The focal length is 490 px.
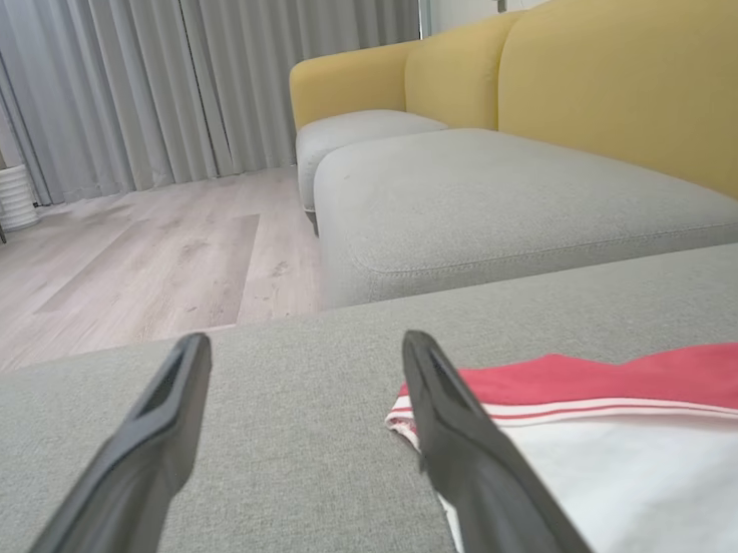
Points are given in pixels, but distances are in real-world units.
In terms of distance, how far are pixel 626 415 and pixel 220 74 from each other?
360.5 cm

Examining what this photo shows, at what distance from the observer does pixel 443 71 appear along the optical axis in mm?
2032

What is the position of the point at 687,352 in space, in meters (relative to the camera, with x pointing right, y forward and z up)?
(0.166, 0.274, -0.040)

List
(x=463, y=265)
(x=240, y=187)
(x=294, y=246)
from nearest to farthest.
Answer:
(x=463, y=265)
(x=294, y=246)
(x=240, y=187)

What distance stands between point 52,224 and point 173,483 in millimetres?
3234

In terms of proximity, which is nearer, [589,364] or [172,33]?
[589,364]

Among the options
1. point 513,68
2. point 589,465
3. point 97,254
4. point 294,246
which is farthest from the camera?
point 97,254

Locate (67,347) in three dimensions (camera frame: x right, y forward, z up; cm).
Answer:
(-82.4, 123.7, -19.2)

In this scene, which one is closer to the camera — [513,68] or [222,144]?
[513,68]

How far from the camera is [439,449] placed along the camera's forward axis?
8.2 centimetres

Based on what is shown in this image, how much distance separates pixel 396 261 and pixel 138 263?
1522 mm

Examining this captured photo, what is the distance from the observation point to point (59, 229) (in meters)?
2.593

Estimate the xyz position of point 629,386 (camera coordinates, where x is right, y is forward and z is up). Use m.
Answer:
(0.124, 0.247, -0.053)

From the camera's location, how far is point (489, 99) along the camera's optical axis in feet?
5.496

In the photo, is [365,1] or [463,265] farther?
[365,1]

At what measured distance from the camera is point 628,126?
1003 mm

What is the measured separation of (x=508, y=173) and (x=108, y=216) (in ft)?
8.462

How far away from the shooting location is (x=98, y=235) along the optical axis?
234.8cm

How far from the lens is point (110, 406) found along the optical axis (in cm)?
32.5

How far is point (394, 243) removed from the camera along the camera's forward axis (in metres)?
0.669

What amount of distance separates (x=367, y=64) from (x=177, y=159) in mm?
1628

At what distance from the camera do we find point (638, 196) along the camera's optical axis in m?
0.708

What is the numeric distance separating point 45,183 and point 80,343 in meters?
2.775
